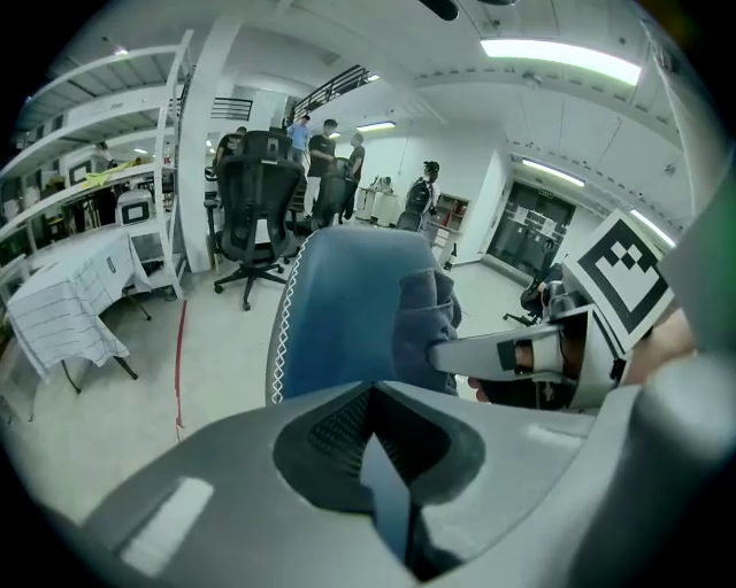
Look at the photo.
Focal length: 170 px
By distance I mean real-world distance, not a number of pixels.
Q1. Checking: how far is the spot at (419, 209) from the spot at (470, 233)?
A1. approximately 1.54 m

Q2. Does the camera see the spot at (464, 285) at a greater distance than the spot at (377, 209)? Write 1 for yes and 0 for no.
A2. 0

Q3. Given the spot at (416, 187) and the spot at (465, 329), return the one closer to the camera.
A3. the spot at (465, 329)

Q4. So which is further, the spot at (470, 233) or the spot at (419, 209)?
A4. the spot at (470, 233)

